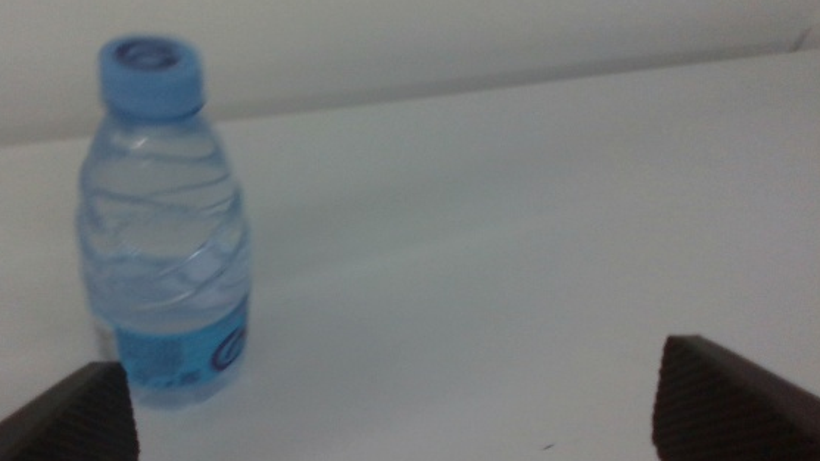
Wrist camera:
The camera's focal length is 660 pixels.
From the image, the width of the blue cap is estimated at 2.9 cm.
